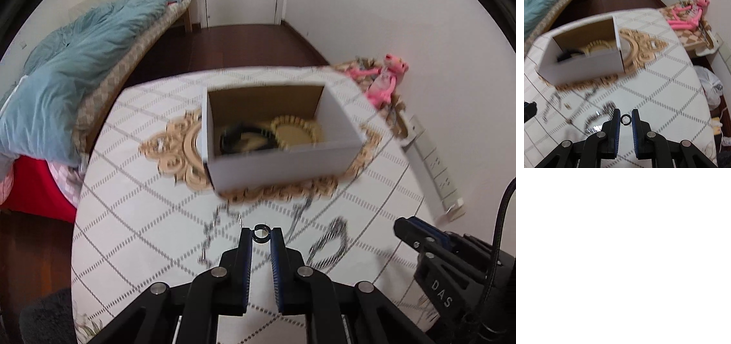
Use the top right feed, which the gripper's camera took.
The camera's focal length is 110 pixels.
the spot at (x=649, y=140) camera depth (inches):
2.7
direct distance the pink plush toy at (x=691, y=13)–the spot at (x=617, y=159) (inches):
32.9
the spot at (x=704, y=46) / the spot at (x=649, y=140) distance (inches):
28.3
